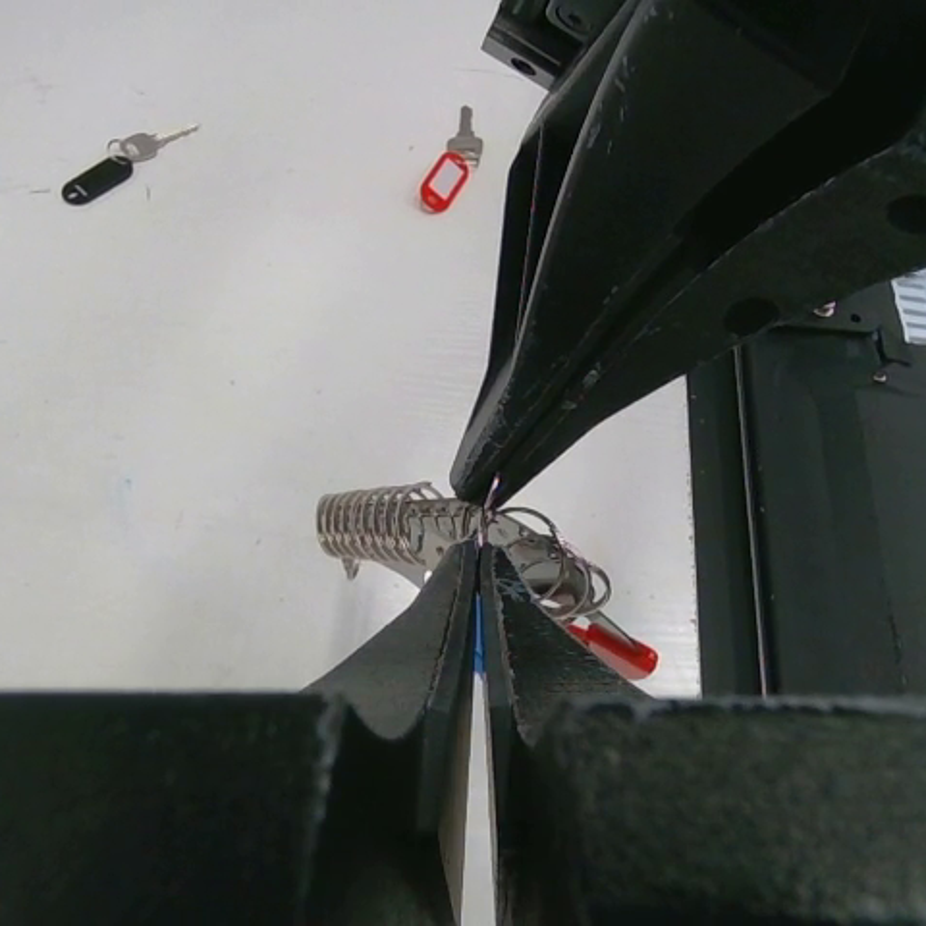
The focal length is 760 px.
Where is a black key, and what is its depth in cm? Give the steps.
Location: (114, 168)
Edges: (66, 199), (130, 161)
Size in pixels = √((130 − 66)² + (199 − 161)²) = 74 px
Actual size ≈ 4.8 cm
Distance = focal length × actual size / size in pixels = 760 × 4.8 / 74 = 49.3 cm
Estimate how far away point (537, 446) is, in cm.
15.8
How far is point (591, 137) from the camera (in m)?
0.107
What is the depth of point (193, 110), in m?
0.518
